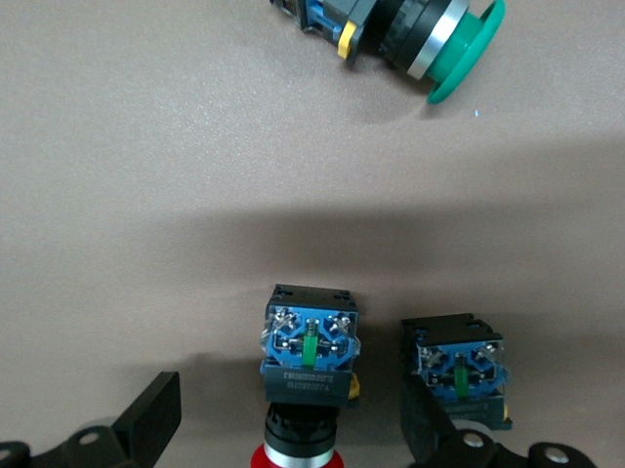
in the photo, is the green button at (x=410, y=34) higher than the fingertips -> yes
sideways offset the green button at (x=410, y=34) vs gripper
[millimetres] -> right by 42 millimetres
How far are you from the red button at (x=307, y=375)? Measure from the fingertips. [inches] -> 1.0 inches
